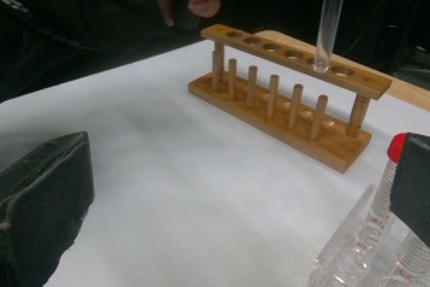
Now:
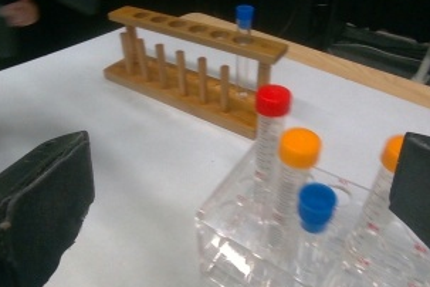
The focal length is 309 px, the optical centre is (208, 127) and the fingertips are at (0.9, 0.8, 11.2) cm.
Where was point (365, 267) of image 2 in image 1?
out of view
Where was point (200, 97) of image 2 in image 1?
[289, 123]
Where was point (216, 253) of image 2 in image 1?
out of view
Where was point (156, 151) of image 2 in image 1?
[242, 173]
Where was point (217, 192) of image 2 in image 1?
[336, 237]
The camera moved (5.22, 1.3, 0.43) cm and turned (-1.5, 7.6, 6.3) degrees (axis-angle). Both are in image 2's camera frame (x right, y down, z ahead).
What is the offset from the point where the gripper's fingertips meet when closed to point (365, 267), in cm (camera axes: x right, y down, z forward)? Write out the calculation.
Match in image 1: out of view, so can't triangulate
Estimated depth ≈ 15.8 cm
Right of the camera ≈ 8.1 cm
Down from the camera ≈ 7.3 cm
From the fingertips = (right, down, depth) − fingertips = (8.1, 7.3, 15.8) − (0.9, 0.8, 11.2) = (7.2, 6.5, 4.6) cm
Between the fingers? no
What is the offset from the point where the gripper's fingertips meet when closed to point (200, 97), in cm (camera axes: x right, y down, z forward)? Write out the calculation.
Match in image 1: (289, 123)
Lens distortion: small
Without the rotation = (289, 123) rotated by (1.5, -7.6, -6.3) degrees = (245, 109)
Parallax in x = 245 − 200 = 45 px
Pixels from centre = 245 − 208 = 37 px
Depth = (focal length × move right − pixels from centre × move ahead) / parallax = (309 × 5.22 − 37 × 0.43) / 45 = (1612.98 − 15.91) / 45 = 1597.07 / 45 = 35.5 cm
Right of the camera = (x − centre x) × depth / focal length = (200 − 208) × 35.5 / 309 = -0.9 cm
Down from the camera = (y − centre y) × depth / focal length = (97 − 127) × 35.5 / 309 = -3.4 cm
From the fingertips = (right, down, depth) − fingertips = (-0.9, -3.4, 35.5) − (0.9, 0.8, 11.2) = (-1.8, -4.2, 24.3) cm
Between the fingers? no
